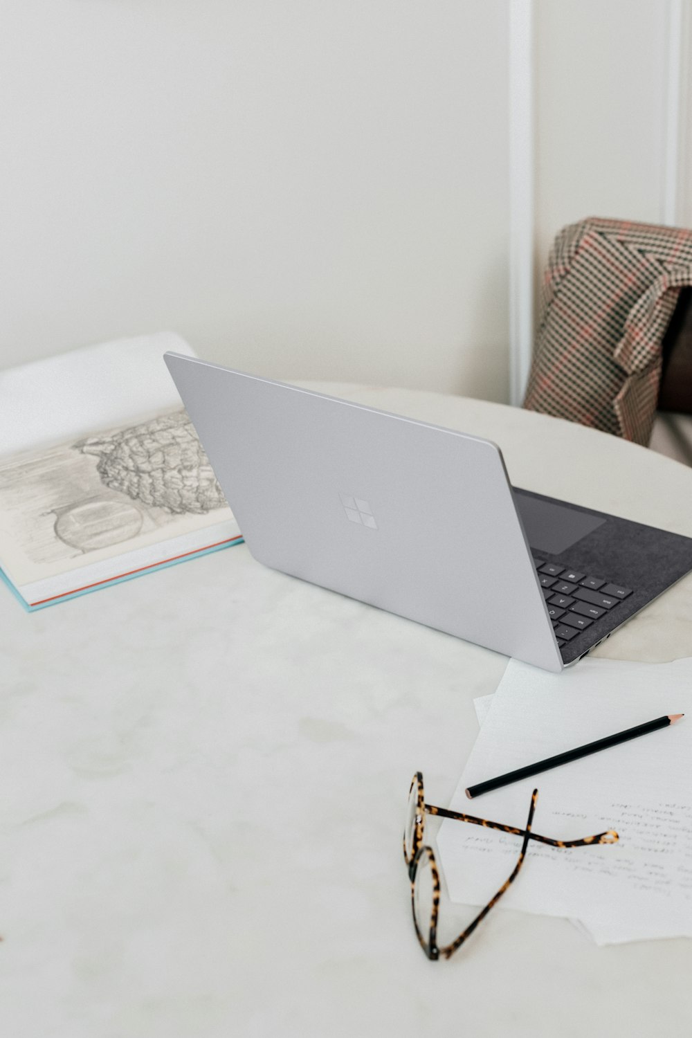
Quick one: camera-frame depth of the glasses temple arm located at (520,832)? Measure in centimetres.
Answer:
98.8 cm
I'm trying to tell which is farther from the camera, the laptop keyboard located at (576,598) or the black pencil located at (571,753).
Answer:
The laptop keyboard
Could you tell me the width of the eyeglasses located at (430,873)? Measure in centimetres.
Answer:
13.3 cm
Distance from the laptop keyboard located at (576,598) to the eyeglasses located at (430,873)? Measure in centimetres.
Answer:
33.2 cm
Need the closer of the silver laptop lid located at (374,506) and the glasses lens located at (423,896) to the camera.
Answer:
The glasses lens
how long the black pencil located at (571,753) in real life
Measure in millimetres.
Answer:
160 mm
